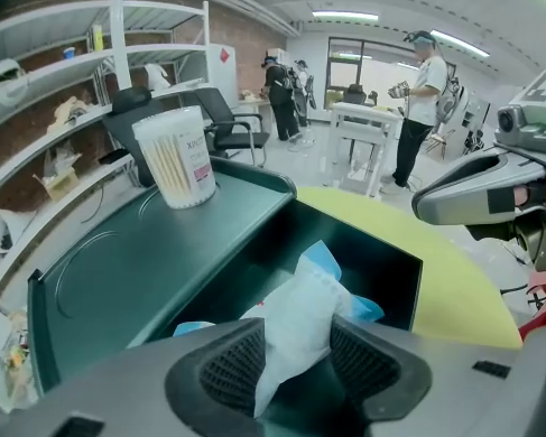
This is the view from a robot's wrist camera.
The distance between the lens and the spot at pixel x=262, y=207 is 14.7 centimetres.
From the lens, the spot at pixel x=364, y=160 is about 255.0 centimetres away.
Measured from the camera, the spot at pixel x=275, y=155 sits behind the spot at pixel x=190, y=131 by 261.4 centimetres.
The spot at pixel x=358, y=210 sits 25.9 centimetres from the camera.
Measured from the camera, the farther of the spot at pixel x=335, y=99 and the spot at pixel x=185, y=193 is the spot at pixel x=335, y=99.
